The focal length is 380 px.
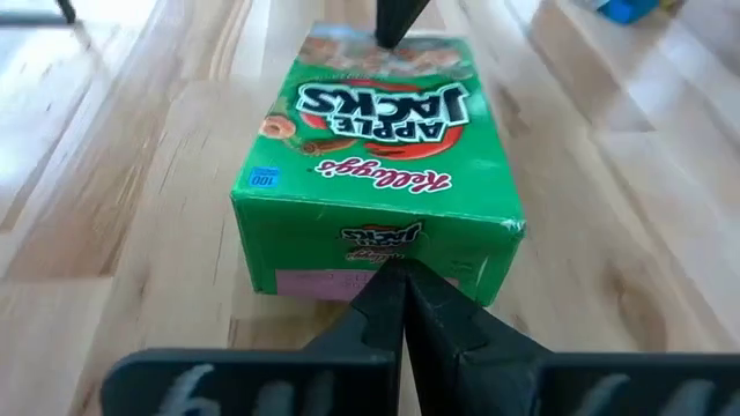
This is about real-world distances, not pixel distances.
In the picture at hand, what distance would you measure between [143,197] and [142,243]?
24 millimetres

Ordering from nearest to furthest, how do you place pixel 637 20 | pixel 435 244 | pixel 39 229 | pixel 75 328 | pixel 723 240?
pixel 435 244 < pixel 75 328 < pixel 39 229 < pixel 723 240 < pixel 637 20

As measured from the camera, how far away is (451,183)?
103 millimetres

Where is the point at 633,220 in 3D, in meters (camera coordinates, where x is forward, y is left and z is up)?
(0.175, -0.123, -0.004)

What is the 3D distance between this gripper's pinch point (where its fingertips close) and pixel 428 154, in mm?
37

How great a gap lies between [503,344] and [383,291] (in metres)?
0.03

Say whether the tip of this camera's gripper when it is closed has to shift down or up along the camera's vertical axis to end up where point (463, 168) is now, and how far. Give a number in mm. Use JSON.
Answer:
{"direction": "up", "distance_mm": 32}

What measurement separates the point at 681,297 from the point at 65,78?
0.32 m

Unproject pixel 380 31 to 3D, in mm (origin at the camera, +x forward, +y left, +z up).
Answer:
(160, -4, 77)

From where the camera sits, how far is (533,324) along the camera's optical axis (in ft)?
0.46

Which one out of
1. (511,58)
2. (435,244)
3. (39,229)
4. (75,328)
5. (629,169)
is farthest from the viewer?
(511,58)

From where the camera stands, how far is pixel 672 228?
6.85 inches

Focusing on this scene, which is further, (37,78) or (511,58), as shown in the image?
(511,58)

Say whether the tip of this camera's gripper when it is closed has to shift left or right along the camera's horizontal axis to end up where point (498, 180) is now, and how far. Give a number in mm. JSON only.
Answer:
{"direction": "right", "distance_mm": 25}

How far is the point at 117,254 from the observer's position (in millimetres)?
145

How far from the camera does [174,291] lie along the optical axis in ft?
0.45

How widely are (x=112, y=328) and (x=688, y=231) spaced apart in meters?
0.24

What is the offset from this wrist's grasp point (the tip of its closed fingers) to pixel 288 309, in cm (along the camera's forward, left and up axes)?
(2.8, 4.1, -1.7)

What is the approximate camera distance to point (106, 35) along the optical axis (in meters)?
0.23

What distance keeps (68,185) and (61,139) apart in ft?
0.11

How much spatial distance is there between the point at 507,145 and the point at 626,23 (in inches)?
7.23

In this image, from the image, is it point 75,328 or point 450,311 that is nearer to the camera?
point 450,311

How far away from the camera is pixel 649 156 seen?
0.20 meters

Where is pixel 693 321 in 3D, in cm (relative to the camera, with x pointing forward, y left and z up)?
(14.7, -12.7, -4.4)

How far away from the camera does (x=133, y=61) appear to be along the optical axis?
0.22 m

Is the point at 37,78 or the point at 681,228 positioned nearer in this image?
the point at 681,228

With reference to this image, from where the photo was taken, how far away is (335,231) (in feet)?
0.33
